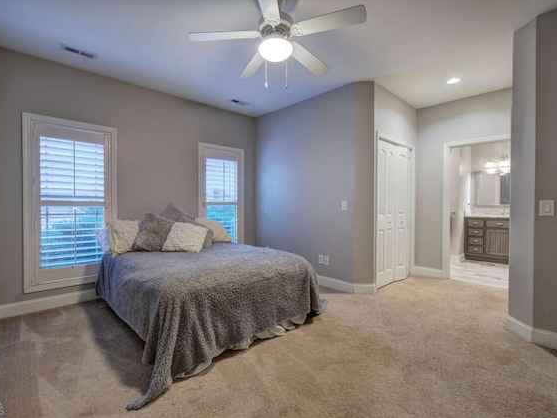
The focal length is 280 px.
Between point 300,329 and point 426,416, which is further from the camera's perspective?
point 300,329

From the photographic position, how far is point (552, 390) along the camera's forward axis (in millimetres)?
1838

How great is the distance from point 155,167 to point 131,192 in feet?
1.56

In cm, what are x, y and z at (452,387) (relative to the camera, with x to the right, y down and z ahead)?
(109, 113, 183)

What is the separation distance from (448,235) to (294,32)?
379 cm

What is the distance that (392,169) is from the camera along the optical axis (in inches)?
160

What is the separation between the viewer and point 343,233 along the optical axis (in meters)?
3.72

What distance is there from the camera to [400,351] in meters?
2.24

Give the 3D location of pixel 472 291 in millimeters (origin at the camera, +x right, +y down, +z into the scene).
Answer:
(2528, 1080, 3812)

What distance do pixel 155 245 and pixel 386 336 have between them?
97.3 inches

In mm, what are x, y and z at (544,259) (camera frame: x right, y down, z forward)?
(2141, 408, 2385)

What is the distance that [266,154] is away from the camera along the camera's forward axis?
4.75 metres

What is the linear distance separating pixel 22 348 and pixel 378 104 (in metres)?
4.39

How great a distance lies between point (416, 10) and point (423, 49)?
66 cm

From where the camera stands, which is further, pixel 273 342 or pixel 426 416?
pixel 273 342

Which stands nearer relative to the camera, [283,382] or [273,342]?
[283,382]

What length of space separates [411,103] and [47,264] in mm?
5241

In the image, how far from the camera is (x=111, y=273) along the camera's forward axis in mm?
2679

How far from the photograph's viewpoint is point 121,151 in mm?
3405

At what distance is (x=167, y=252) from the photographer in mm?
2951

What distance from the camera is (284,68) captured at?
318 centimetres

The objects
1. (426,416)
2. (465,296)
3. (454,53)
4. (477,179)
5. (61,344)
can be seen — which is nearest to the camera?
(426,416)

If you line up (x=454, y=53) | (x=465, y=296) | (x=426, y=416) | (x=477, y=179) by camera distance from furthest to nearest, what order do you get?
(x=477, y=179)
(x=465, y=296)
(x=454, y=53)
(x=426, y=416)
